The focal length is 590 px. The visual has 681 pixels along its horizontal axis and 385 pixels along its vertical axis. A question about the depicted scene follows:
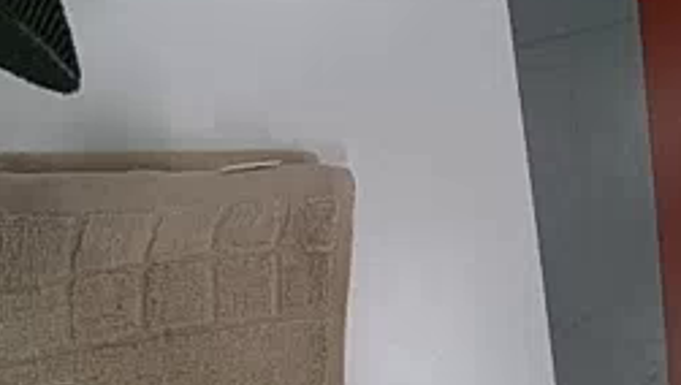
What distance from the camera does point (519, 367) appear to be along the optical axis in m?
0.373

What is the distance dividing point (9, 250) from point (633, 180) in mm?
2005

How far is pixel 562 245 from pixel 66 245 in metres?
1.684

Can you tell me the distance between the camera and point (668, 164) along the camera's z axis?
2021mm

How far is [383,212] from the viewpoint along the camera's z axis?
0.309m

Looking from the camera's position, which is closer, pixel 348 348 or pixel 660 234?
pixel 348 348

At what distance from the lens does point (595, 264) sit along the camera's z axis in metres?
1.807

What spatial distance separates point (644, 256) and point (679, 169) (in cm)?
34.2

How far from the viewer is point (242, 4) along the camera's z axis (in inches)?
10.29

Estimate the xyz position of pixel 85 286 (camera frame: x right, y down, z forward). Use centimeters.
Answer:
(-9.4, 3.5, 21.0)

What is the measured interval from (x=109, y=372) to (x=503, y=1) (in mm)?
284

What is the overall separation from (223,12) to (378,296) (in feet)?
0.522

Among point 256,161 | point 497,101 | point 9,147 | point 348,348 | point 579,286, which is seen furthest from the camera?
point 579,286

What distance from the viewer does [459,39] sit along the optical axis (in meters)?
0.332

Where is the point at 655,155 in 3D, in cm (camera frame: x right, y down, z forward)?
(102.1, -11.5, 196.8)

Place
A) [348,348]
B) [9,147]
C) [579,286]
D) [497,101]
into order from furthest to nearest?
[579,286] > [497,101] > [348,348] > [9,147]

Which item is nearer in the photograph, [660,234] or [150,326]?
[150,326]

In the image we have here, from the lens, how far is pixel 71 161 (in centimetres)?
21.3

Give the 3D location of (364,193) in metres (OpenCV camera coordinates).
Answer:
(0.012, 0.001, 0.302)

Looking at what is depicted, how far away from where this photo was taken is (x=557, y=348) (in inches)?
67.45

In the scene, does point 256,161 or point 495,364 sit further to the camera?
point 495,364

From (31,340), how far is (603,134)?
1847 millimetres

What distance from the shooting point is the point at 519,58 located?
158.1cm
